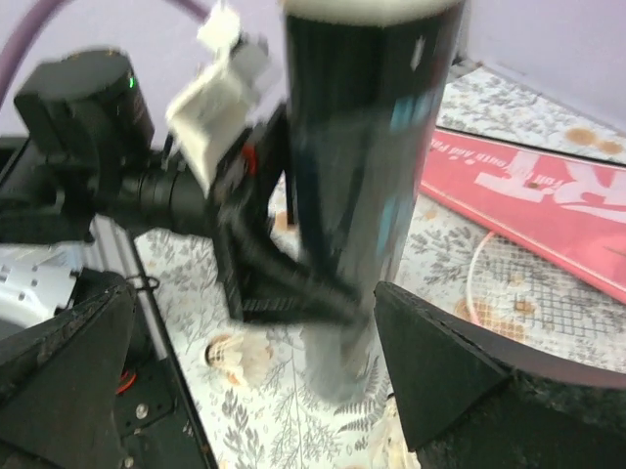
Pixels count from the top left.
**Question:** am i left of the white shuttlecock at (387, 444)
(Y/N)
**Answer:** Y

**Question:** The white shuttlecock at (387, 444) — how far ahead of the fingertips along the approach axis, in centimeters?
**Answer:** roughly 3.1 cm

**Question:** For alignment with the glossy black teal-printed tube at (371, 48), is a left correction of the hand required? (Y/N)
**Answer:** N

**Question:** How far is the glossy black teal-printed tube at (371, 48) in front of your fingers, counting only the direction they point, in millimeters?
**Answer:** roughly 62 mm

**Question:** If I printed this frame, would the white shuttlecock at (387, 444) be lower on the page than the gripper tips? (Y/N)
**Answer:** Y

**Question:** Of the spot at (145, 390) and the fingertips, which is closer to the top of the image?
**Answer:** the fingertips

